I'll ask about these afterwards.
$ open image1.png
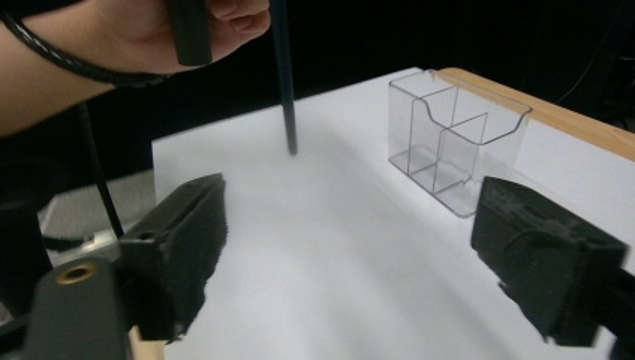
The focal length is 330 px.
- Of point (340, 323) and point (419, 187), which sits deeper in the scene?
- Point (419, 187) lies farther out.
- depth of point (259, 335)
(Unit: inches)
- Roughly 9.8 in from the viewpoint.
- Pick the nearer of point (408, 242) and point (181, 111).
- That's point (408, 242).
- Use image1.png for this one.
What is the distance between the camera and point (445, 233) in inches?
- Estimated at 12.1 in.
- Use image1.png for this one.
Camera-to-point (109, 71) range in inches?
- It's 9.8 in away.
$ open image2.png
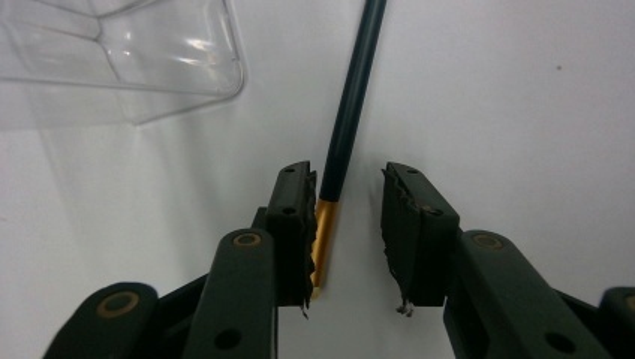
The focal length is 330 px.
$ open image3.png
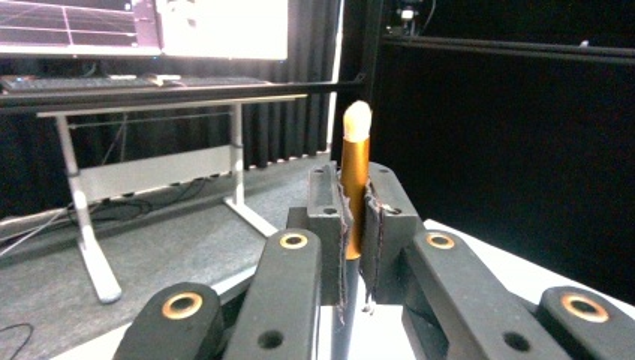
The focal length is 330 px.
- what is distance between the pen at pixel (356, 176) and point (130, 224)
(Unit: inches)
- Roughly 76.9 in in a straight line.
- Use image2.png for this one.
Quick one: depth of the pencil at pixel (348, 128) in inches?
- 4.4 in or so.
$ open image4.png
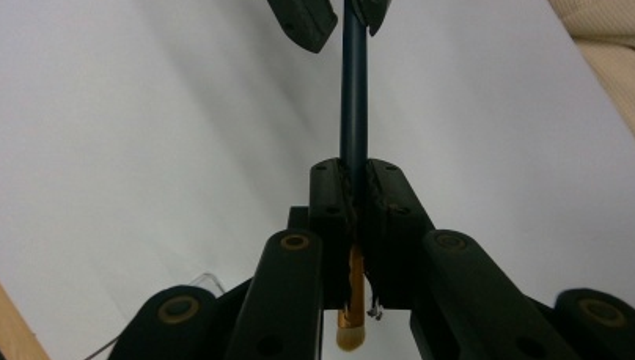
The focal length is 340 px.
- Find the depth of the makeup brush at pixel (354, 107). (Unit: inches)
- I'd say 3.5 in.
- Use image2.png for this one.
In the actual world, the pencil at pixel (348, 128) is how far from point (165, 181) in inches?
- Estimated: 3.3 in.
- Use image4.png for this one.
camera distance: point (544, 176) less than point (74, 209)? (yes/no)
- Yes
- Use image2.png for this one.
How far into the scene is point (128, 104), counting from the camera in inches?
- That's 5.4 in.
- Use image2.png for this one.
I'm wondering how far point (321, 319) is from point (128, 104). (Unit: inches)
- 4.8 in
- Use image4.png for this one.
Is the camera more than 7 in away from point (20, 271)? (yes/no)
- Yes
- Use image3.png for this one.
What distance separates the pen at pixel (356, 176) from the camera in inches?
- 3.7 in.
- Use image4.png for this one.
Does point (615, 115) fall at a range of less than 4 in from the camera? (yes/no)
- No
